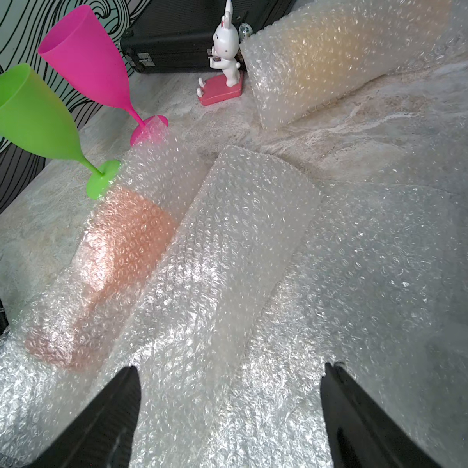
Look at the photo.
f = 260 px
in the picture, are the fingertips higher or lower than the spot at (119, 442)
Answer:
higher
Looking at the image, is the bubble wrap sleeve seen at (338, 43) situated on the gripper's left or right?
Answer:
right
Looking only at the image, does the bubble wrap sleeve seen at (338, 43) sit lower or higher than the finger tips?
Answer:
higher
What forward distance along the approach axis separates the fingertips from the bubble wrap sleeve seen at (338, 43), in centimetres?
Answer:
27.6 cm
